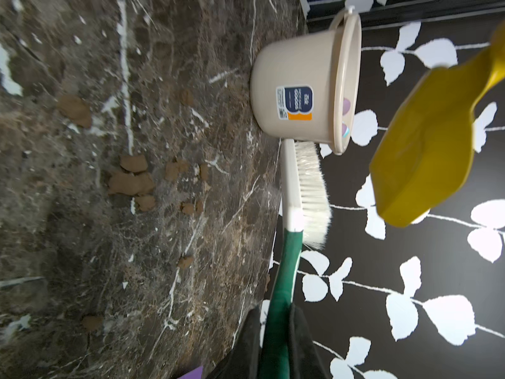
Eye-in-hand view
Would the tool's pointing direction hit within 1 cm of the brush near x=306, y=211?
No
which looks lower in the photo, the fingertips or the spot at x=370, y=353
The spot at x=370, y=353
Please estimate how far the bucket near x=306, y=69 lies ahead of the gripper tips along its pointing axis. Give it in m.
0.325 m
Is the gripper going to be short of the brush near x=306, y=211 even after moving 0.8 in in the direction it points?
Yes
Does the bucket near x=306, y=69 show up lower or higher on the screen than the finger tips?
Higher
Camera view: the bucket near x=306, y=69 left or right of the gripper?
Right
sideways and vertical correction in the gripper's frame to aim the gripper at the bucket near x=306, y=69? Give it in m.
Right 0.054 m; up 0.104 m
